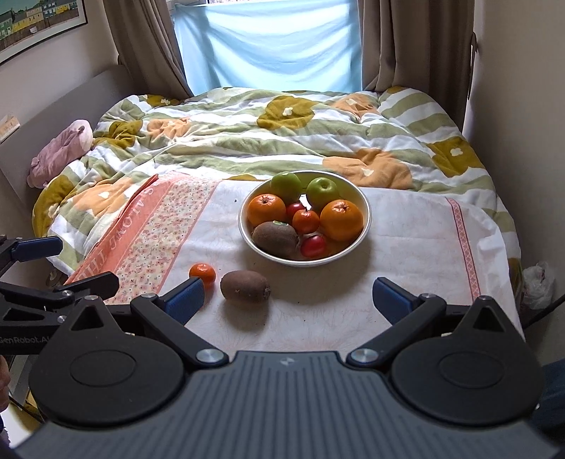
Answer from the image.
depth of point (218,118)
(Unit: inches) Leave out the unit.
45.0

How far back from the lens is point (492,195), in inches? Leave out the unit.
23.2

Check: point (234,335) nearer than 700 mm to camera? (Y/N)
Y

